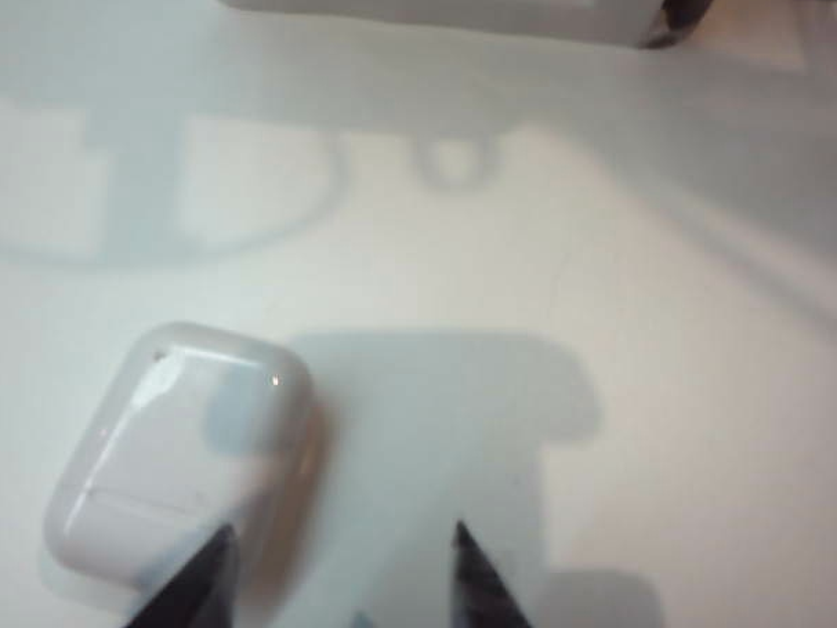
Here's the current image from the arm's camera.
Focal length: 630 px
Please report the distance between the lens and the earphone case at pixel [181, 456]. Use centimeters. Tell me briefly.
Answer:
Estimated at 12.3 centimeters.
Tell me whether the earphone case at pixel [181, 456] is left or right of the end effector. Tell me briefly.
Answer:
Left, that's it.
